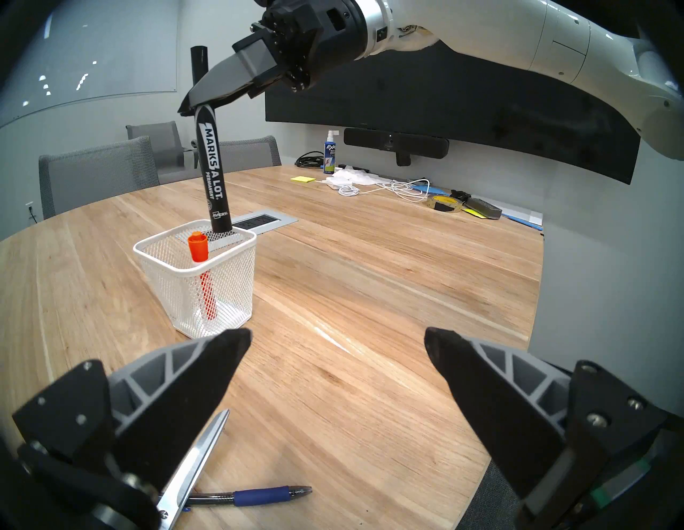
How far does the camera sit from the pen holder at pixel [237, 281]?
A. 13 cm B. 6 cm C. 3 cm D. 27 cm
D
Can you tell how far the black marker at pixel [213, 167] is from the camera?
A. 38 cm B. 22 cm
B
Depth estimate for the point at [488, 84], please.
A. 77 cm B. 40 cm
A
If I drew a straight line from the point at [488, 84] to the pen holder at pixel [237, 281], how long would it be?
A. 100 cm B. 312 cm C. 177 cm
A
Determine whether the point at [101, 288] is positioned at a distance of less than 14 cm from the camera.
A. Yes B. No
B
Tell me how far into the scene the point at [462, 166] sits, measured from the camera.
A. 103 cm B. 163 cm
A
